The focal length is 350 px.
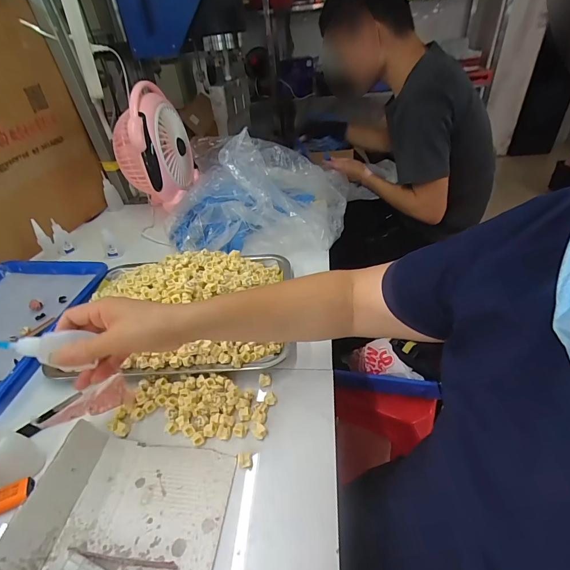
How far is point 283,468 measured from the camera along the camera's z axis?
36.5cm

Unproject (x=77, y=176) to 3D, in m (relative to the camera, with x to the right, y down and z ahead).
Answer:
(-0.513, -0.268, 0.848)

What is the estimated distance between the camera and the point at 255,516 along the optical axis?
325mm

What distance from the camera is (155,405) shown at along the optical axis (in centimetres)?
43.0

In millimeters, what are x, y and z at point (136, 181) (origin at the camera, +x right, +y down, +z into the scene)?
(-354, -245, 820)

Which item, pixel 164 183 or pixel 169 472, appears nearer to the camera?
pixel 169 472

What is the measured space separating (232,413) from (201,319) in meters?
0.14

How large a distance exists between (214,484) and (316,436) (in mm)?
120

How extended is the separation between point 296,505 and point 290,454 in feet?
0.17

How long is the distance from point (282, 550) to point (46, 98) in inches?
36.54

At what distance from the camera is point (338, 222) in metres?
0.72

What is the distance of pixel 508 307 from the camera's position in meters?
0.23

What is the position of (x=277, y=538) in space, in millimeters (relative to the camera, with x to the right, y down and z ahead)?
(-7, 229, 312)

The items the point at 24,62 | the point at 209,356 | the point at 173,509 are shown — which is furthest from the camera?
the point at 24,62

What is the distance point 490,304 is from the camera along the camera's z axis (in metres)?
0.23

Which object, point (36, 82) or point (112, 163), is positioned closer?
point (36, 82)

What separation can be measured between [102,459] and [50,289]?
1.302 feet

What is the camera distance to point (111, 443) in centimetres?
39.3

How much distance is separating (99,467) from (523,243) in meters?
0.45

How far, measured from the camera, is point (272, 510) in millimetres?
330

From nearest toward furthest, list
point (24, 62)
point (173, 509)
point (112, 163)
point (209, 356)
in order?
point (173, 509) → point (209, 356) → point (24, 62) → point (112, 163)

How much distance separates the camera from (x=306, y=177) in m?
0.80

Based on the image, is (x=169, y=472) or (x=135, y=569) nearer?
(x=135, y=569)
